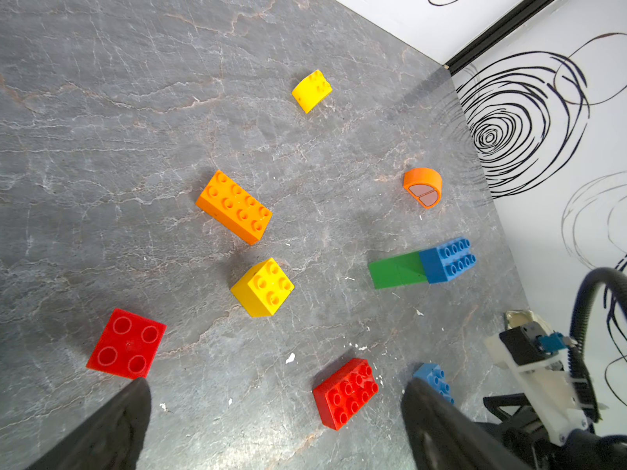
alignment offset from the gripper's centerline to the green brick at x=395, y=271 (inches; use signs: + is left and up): [-5.3, -3.2]
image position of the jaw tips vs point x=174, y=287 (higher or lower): lower
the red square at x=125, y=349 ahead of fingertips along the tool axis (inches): 1.7
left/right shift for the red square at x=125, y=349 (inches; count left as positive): 3.4
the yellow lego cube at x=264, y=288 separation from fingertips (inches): 4.3
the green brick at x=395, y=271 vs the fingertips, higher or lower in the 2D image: higher
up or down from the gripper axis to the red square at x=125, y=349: down
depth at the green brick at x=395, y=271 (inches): 12.0
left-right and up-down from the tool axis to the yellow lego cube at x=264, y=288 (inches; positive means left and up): [0.4, -1.4]
